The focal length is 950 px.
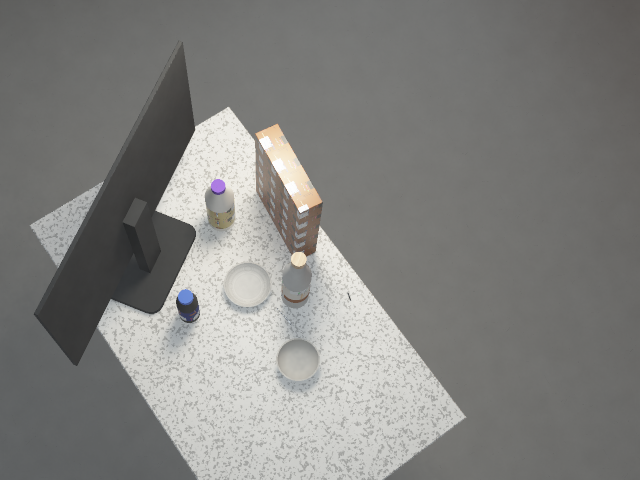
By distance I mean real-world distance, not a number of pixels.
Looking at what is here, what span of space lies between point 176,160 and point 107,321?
371 mm

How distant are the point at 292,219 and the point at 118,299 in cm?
42.4

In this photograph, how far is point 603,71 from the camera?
10.288ft

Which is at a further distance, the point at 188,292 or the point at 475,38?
the point at 475,38

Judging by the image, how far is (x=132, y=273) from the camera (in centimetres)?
204.5

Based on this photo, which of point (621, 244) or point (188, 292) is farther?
point (621, 244)

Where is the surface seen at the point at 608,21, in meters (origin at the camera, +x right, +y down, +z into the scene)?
(0.974, -0.737, 3.207)

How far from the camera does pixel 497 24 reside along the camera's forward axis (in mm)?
3178

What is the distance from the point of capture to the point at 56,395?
2.66m

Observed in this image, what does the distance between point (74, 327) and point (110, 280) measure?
14.5 centimetres

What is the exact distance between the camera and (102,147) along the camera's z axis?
9.633ft

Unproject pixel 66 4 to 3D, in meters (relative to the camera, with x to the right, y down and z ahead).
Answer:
(-0.830, -0.771, 3.112)

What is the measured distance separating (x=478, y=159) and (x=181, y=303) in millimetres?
1378

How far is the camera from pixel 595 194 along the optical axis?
117.04 inches

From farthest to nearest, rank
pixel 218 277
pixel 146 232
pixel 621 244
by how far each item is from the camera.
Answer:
pixel 621 244 → pixel 218 277 → pixel 146 232

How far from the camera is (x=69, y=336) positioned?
1.75m

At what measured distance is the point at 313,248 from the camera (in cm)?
206.4
